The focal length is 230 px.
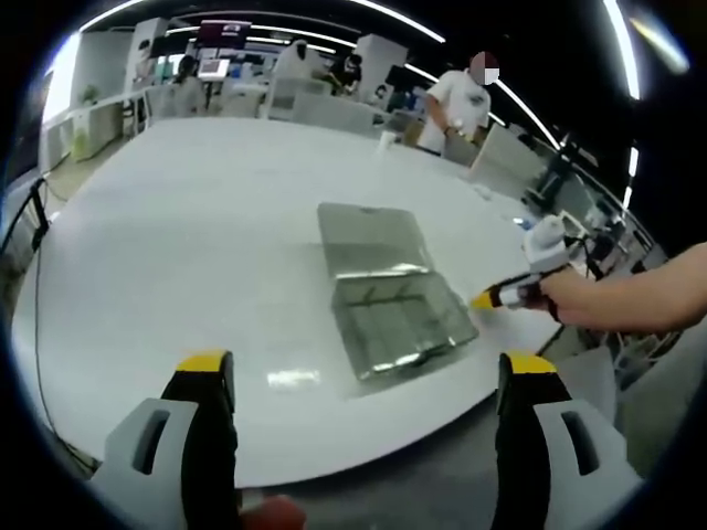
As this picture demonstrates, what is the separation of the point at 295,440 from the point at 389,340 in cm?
16.5

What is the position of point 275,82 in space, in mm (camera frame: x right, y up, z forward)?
(-659, 1310, 1307)

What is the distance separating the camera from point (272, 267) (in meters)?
0.305

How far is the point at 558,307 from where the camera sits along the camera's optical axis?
9.44 inches

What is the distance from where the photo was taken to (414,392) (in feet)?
0.772

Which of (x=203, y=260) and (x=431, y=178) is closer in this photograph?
(x=203, y=260)

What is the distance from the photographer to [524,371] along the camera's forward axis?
0.073 m

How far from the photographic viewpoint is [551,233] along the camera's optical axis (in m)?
0.243

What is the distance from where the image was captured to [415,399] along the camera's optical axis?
0.229 m

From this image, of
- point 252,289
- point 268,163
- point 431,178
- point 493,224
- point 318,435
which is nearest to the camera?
point 318,435

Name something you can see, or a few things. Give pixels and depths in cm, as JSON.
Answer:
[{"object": "guide fixture", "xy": [396, 324], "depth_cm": 30.2}, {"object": "white shirt", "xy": [458, 105], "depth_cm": 133.1}, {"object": "white table", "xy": [166, 243], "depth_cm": 26.0}]

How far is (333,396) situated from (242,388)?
92 millimetres

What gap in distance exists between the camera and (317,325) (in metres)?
0.266

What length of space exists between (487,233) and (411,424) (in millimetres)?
640

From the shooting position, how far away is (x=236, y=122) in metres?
0.793

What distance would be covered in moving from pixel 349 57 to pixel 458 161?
10.349ft

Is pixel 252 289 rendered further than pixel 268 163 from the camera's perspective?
No

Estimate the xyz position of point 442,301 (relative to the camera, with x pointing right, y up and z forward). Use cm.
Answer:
(11.5, -6.6, 32.6)
